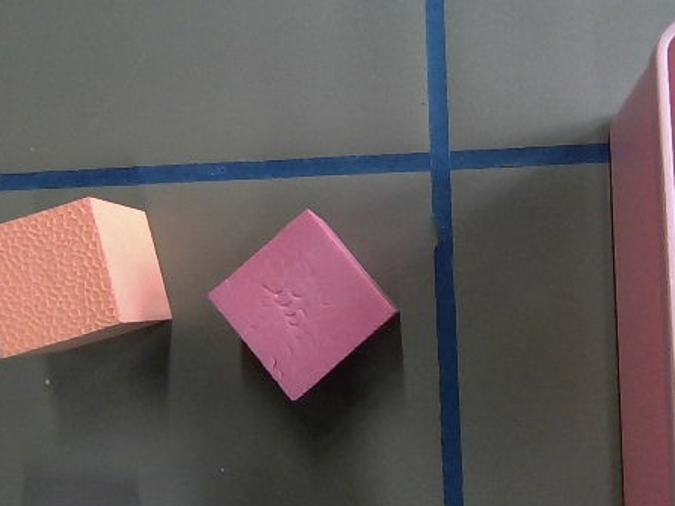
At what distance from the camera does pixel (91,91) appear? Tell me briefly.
Around 39.1 centimeters.
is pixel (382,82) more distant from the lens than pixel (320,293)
yep
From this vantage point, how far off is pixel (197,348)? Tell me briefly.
37.6 centimeters or so.
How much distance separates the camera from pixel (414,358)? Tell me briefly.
36.2 centimeters from the camera.
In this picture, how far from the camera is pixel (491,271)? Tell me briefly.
35.9 centimeters from the camera.
